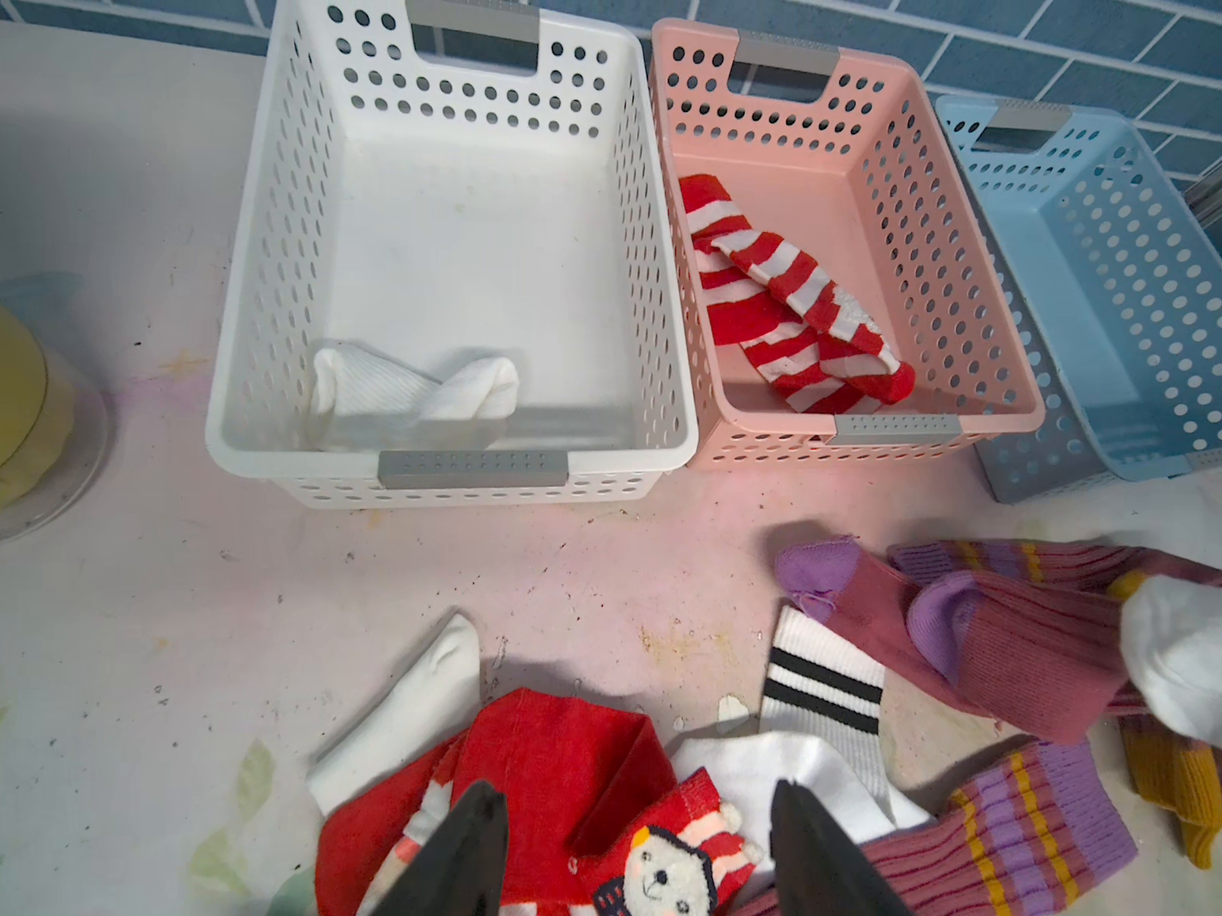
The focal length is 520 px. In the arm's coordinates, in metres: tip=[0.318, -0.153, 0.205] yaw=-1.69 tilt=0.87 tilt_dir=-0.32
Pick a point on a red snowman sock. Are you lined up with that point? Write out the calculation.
Red snowman sock: at (557, 742)
Where the gripper would land if lowered vertically: (559, 740)
Offset right in the picture ≈ -0.001 m
Offset up in the picture ≈ -0.001 m
Picture right, in the arm's axes = (cos(yaw), sin(yaw)) = (cos(-1.69), sin(-1.69)) = (-0.119, -0.993)
Picture up, in the arm's axes = (-sin(yaw), cos(yaw)) = (0.993, -0.119)
Move = offset right * picture right + offset up * picture up = -0.001 * (-0.119, -0.993) + (-0.001) * (0.993, -0.119) = (-0.001, 0.001) m
Goal = tip + move = (0.318, -0.153) + (-0.001, 0.001) = (0.317, -0.152) m
Length of the move = sqrt((-0.001)^2 + 0.001^2) = 0.001 m
Lined up (within 0.02 m)? 0.001 < 0.02, so yes
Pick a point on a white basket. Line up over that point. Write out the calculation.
White basket: at (239, 319)
Where the gripper would land if lowered vertically: (559, 740)
Offset right in the picture ≈ -0.153 m
Offset up in the picture ≈ 0.162 m
Picture right, in the arm's axes = (cos(yaw), sin(yaw)) = (cos(-1.69), sin(-1.69)) = (-0.119, -0.993)
Picture up, in the arm's axes = (-sin(yaw), cos(yaw)) = (0.993, -0.119)
Move = offset right * picture right + offset up * picture up = -0.153 * (-0.119, -0.993) + 0.162 * (0.993, -0.119) = (0.179, 0.133) m
Goal = tip + move = (0.318, -0.153) + (0.179, 0.133) = (0.497, -0.020) m
Length of the move = sqrt(0.179^2 + 0.133^2) = 0.223 m
Lined up to begin with (within 0.02 m)? 0.223 >= 0.02, so no
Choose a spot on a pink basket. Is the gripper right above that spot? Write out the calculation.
Pink basket: at (925, 239)
Where the gripper would land if lowered vertically: (559, 740)
Offset right in the picture ≈ 0.250 m
Offset up in the picture ≈ 0.317 m
Picture right, in the arm's axes = (cos(yaw), sin(yaw)) = (cos(-1.69), sin(-1.69)) = (-0.119, -0.993)
Picture up, in the arm's axes = (-sin(yaw), cos(yaw)) = (0.993, -0.119)
Move = offset right * picture right + offset up * picture up = 0.250 * (-0.119, -0.993) + 0.317 * (0.993, -0.119) = (0.285, -0.286) m
Goal = tip + move = (0.318, -0.153) + (0.285, -0.286) = (0.603, -0.439) m
Length of the move = sqrt(0.285^2 + (-0.286)^2) = 0.404 m
Lined up (within 0.02 m)? 0.404 >= 0.02, so no
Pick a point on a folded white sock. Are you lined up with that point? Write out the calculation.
Folded white sock: at (406, 390)
Where the gripper would land if lowered vertically: (559, 740)
Offset right in the picture ≈ -0.097 m
Offset up in the picture ≈ 0.174 m
Picture right, in the arm's axes = (cos(yaw), sin(yaw)) = (cos(-1.69), sin(-1.69)) = (-0.119, -0.993)
Picture up, in the arm's axes = (-sin(yaw), cos(yaw)) = (0.993, -0.119)
Move = offset right * picture right + offset up * picture up = -0.097 * (-0.119, -0.993) + 0.174 * (0.993, -0.119) = (0.184, 0.076) m
Goal = tip + move = (0.318, -0.153) + (0.184, 0.076) = (0.502, -0.077) m
Length of the move = sqrt(0.184^2 + 0.076^2) = 0.199 m
Lined up (within 0.02 m)? 0.199 >= 0.02, so no
